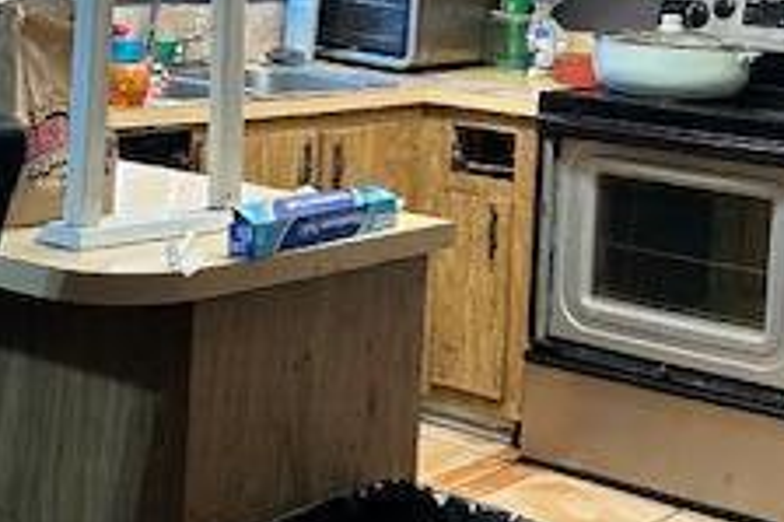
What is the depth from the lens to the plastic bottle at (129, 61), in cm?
370.9
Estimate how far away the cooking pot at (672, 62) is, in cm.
405.5
